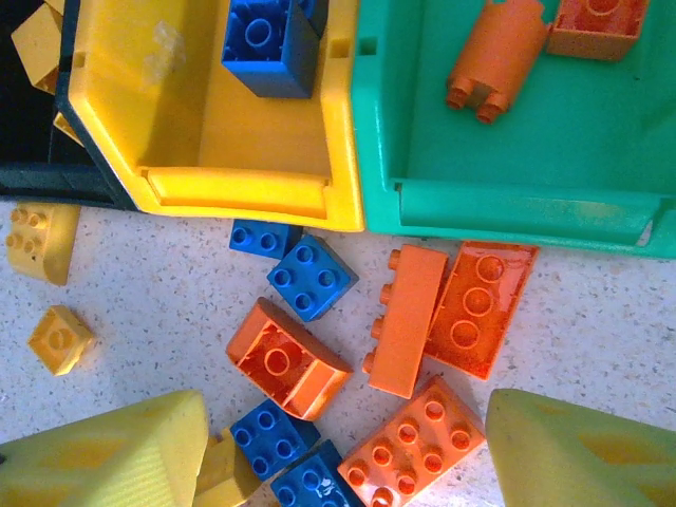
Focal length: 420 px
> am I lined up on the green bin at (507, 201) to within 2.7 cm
no
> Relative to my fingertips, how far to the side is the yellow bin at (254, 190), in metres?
From here, 0.041 m to the left.
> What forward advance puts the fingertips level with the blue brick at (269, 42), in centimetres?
14.1 cm ahead.
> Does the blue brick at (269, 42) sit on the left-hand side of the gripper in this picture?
yes
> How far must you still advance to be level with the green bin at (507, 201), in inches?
Something like 3.2 in.
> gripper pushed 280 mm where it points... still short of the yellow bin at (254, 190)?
no
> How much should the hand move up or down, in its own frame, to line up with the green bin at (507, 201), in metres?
The gripper's vertical error to the green bin at (507, 201), expressed in its own frame, is 0.023 m up.
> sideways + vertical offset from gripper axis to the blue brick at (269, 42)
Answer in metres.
Go 0.034 m to the left and 0.077 m up.
